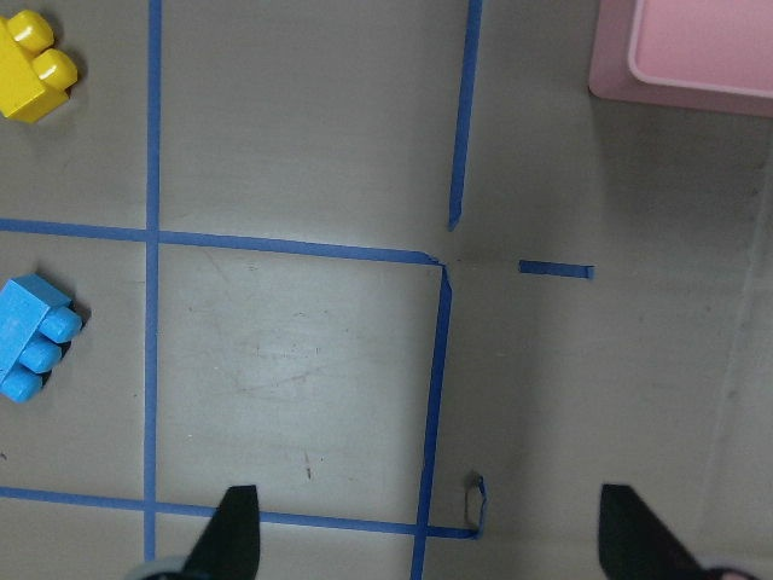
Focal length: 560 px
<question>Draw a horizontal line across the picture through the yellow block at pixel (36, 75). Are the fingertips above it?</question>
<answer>No.</answer>
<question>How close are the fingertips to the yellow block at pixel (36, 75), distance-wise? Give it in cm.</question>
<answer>That's about 42.0 cm.</answer>
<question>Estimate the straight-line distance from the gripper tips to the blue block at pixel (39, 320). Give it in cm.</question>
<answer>I estimate 39.6 cm.</answer>
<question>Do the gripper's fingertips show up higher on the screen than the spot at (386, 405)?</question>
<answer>No.</answer>
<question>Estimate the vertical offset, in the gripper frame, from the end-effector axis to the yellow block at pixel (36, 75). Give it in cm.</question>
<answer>The gripper should go 18.5 cm up.</answer>
